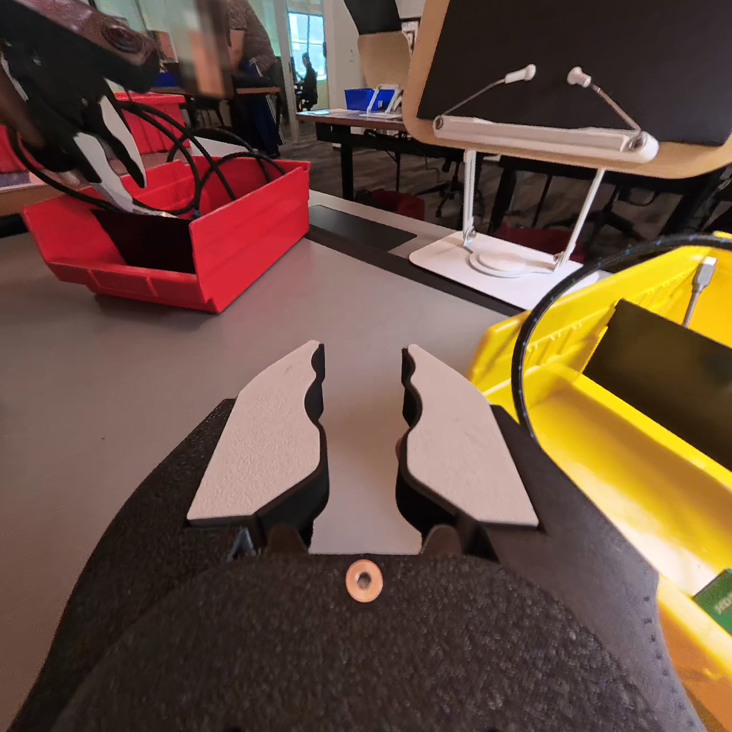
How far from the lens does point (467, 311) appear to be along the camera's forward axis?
1.187 feet

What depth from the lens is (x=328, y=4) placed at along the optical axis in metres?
3.75

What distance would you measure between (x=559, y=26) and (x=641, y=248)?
27.6 cm

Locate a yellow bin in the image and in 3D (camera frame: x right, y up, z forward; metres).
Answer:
(594, 455), at (0.167, -0.066, 0.225)

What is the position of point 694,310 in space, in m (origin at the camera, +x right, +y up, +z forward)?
(0.310, 0.052, 0.290)

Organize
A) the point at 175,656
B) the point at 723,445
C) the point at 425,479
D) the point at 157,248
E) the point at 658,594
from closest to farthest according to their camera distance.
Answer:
the point at 175,656 < the point at 425,479 < the point at 658,594 < the point at 723,445 < the point at 157,248

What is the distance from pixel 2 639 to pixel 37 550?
41 mm

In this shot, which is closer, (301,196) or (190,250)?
(190,250)

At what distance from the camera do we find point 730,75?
22.6cm

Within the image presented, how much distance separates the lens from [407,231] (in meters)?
0.54

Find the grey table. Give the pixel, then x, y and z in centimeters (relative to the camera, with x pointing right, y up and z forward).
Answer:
[158, 376], at (-19.3, -1.0, 28.6)

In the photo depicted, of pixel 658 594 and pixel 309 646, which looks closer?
pixel 309 646

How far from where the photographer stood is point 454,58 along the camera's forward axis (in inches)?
13.21

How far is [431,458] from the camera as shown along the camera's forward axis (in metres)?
0.08

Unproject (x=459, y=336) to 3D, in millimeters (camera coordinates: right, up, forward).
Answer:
(100, 32, 328)

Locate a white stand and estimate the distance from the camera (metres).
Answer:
(511, 261), 0.434 metres

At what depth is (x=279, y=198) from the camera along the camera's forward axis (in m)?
0.41

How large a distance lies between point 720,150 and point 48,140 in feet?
1.87

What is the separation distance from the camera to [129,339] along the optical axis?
32.6 cm

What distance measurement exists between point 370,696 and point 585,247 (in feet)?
8.96
